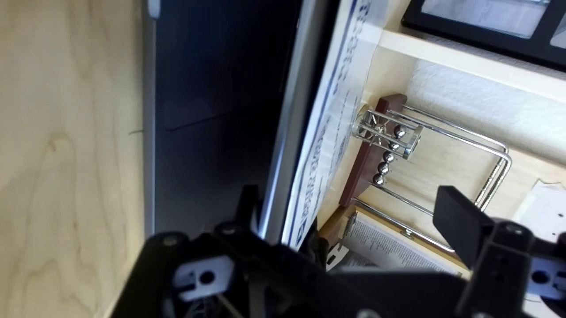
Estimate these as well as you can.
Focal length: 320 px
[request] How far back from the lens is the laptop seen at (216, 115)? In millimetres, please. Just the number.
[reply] 193
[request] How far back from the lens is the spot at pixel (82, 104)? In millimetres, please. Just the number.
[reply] 132
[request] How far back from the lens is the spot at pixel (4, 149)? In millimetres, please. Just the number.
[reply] 116
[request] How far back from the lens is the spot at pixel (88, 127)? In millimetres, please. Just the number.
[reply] 138
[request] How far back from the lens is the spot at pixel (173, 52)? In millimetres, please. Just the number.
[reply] 150
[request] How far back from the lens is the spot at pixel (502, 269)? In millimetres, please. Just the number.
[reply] 88
